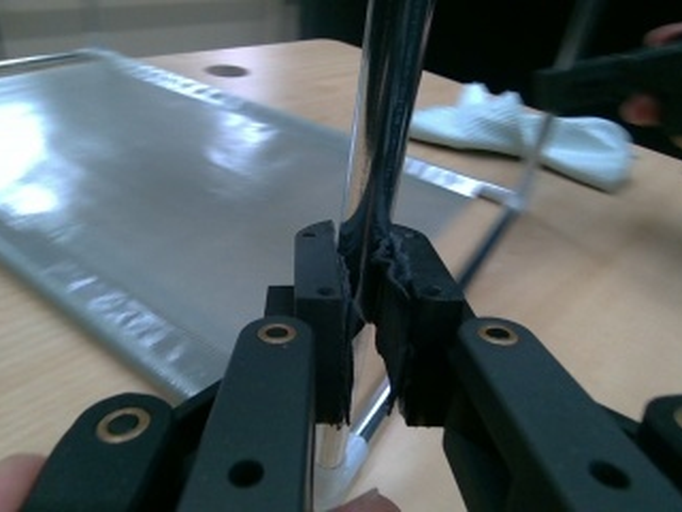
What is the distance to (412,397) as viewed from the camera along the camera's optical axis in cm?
8.4

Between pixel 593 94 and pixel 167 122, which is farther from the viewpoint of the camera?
pixel 167 122

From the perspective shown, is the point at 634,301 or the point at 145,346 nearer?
the point at 145,346

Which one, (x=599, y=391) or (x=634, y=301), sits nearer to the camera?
(x=599, y=391)

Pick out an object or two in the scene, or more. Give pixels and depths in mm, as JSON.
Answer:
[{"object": "upright chrome post", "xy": [386, 105], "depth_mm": 79}]

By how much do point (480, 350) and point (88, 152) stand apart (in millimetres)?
338

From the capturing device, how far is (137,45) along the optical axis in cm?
152.9

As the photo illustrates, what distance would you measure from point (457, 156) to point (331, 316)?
35.6 centimetres

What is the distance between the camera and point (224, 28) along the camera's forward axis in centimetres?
171.6

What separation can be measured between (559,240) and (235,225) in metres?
0.21

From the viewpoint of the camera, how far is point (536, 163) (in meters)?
0.37

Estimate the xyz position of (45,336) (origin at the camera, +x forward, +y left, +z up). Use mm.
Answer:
(189, 127, -34)

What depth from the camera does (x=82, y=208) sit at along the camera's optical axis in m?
0.27

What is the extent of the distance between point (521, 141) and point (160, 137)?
30.0cm

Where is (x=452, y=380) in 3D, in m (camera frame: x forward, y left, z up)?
(0.080, -0.019, -0.021)

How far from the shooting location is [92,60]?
1.620 ft

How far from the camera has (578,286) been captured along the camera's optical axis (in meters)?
0.28

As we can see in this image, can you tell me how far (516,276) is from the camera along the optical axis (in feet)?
0.90
